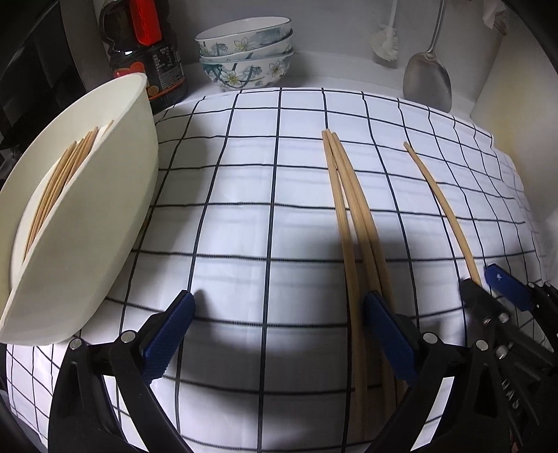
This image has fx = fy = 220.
depth from camera for the single chopstick @ (439, 195)
Answer:
About 5.9 inches
Would you say the checked cloth @ (244, 174) sits under 3 inches away from the camera?
Answer:
No
how far is the checked cloth @ (244, 174) from the single chopstick @ (439, 195) in real life
Answer:
About 6.7 inches
